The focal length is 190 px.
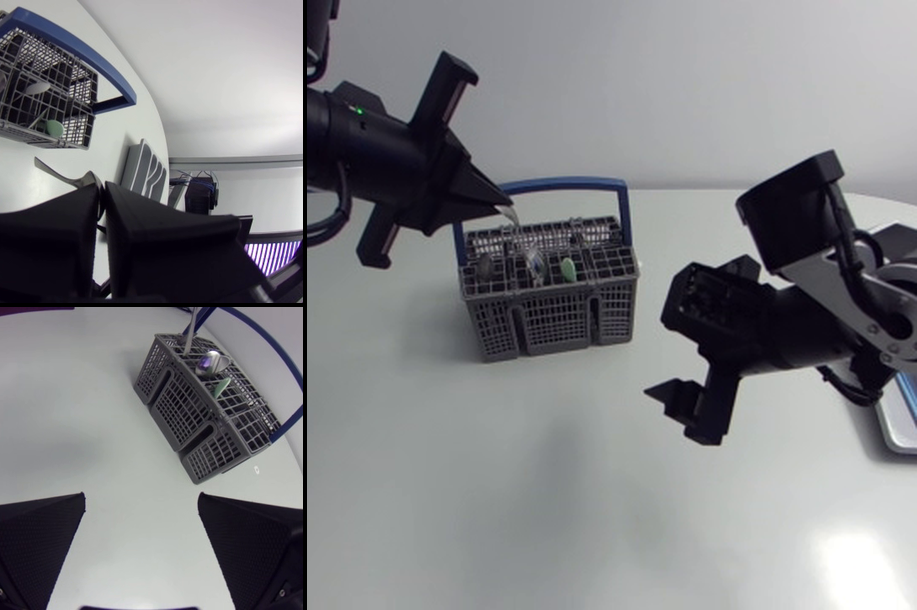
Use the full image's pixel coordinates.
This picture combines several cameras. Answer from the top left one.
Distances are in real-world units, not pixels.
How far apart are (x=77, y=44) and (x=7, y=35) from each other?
0.115 meters

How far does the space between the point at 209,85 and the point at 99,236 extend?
717 mm

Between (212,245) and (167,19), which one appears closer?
(212,245)

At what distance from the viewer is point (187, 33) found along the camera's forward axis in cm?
54.8

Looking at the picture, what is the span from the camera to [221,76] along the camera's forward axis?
713 millimetres

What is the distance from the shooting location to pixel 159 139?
0.943m

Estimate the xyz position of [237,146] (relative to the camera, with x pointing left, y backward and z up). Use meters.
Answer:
(-0.618, -1.259, 0.022)

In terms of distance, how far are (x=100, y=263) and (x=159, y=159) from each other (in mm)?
448

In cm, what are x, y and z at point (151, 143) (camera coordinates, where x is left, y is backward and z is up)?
(0.1, -84.6, 3.5)

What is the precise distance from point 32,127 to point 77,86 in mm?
114

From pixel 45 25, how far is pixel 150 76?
0.697 meters

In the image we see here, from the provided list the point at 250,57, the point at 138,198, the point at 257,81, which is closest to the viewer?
the point at 138,198

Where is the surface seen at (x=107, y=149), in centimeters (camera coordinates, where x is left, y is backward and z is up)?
(12.9, -54.8, 0.6)

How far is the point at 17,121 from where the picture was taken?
0.192 meters

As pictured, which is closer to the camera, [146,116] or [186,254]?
[186,254]

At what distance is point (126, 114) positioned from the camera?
65.5 cm

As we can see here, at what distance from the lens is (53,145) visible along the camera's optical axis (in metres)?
0.285

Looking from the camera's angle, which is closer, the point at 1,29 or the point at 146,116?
the point at 1,29

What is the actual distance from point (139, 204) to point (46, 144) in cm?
28.0

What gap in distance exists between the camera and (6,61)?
157 millimetres

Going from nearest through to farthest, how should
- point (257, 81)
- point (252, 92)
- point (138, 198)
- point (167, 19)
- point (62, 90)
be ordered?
point (138, 198)
point (62, 90)
point (167, 19)
point (257, 81)
point (252, 92)

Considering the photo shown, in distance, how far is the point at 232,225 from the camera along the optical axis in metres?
0.046

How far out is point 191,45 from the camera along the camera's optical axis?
0.594 meters
